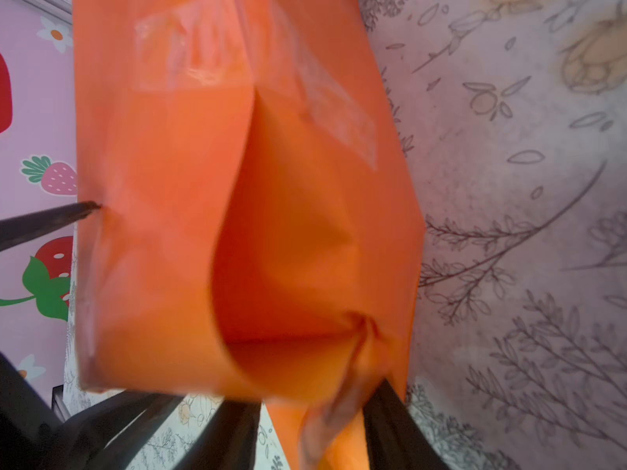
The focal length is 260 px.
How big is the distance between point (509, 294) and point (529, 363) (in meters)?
0.020

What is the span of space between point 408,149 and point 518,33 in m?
0.048

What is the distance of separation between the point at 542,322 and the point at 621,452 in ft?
0.107

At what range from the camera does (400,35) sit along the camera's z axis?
0.115 metres

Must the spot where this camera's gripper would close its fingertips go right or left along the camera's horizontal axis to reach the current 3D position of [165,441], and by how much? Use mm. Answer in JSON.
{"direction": "left", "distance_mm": 130}

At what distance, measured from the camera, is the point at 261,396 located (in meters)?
0.063

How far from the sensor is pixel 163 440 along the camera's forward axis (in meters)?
0.235

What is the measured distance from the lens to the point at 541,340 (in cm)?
8.2

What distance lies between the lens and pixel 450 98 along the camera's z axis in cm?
10.1

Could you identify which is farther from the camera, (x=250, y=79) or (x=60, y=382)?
(x=60, y=382)

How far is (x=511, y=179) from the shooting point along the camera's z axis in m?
0.089

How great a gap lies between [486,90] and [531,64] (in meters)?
0.013

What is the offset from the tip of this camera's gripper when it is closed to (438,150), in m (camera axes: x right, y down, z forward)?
(0.049, -0.080, 0.007)

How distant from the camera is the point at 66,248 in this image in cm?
55.0

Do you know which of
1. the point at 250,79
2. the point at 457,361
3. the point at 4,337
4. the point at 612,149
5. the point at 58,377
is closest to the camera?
the point at 250,79

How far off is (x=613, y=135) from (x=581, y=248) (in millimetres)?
31

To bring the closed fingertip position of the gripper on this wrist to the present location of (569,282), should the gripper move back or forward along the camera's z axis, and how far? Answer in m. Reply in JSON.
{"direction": "back", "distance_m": 0.017}

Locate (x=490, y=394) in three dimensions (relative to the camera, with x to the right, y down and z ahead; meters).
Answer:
(0.059, 0.050, 0.090)

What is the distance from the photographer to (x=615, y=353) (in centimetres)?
7.3

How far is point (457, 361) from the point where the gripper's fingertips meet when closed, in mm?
52

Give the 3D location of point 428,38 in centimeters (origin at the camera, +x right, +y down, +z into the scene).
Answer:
(4.7, -7.5, 10.8)

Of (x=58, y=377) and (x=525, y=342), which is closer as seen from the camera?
(x=525, y=342)

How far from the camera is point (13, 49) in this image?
0.499 m

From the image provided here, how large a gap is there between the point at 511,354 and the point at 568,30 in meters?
0.097

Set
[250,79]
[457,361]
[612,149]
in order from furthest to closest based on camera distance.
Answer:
[457,361] > [612,149] > [250,79]

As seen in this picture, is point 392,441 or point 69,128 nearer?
point 392,441

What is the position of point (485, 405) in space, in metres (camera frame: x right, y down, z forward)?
(0.058, 0.054, 0.091)
